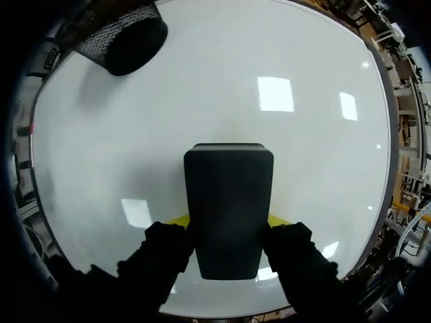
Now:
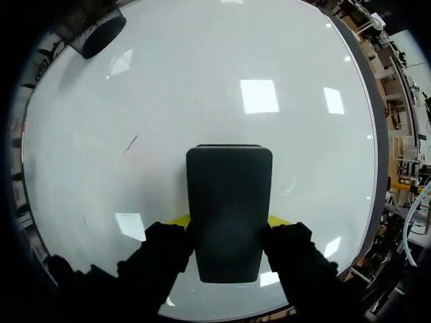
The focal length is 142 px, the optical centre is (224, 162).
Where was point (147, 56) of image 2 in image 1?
[221, 106]
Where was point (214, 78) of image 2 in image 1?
[293, 155]
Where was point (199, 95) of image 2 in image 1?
[279, 172]
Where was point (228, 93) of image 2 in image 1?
[301, 170]
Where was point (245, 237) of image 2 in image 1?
moved
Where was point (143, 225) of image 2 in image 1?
hidden
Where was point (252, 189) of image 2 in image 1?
moved
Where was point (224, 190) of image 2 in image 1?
moved
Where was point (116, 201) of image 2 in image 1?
hidden
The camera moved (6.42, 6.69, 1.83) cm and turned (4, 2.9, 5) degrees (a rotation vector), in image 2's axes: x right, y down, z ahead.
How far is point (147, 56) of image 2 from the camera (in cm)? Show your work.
In image 1: (221, 106)
Lens distortion: too large to triangulate
Estimated depth ≈ 9.4 cm
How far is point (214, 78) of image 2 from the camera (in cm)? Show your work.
In image 1: (293, 155)
Lens distortion: too large to triangulate
Estimated depth ≈ 10.4 cm
